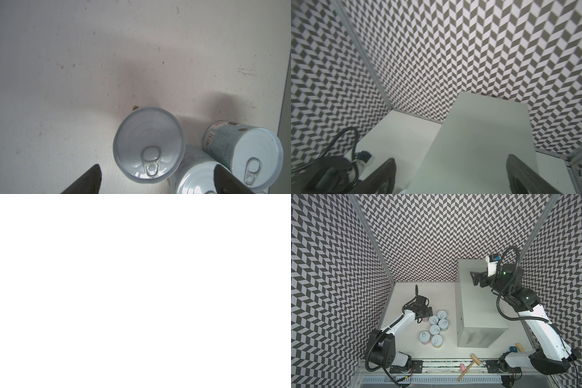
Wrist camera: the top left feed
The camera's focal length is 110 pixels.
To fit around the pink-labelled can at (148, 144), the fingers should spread 73 mm.
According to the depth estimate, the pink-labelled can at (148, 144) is 116 mm from the camera.
